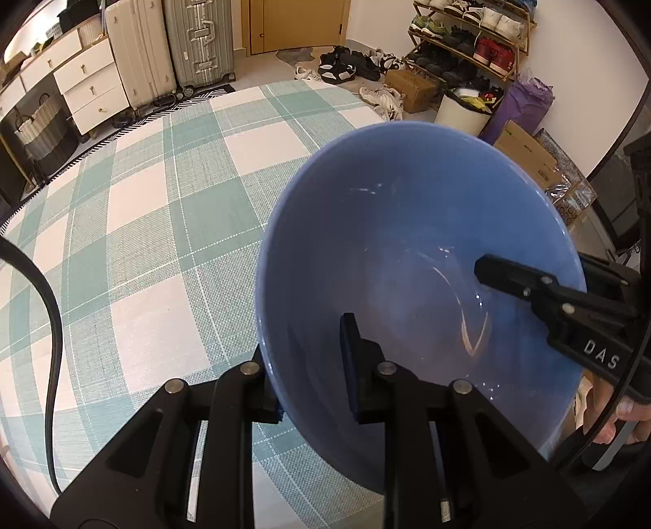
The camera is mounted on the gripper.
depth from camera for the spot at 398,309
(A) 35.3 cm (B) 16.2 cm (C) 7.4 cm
B
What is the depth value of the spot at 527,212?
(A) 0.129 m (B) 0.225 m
A
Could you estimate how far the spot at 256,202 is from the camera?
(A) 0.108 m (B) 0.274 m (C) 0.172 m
B
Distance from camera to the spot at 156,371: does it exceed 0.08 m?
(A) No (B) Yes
B
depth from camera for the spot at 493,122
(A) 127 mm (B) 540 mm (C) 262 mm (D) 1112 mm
D
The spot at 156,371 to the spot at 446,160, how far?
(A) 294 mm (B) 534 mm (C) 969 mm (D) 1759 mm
A
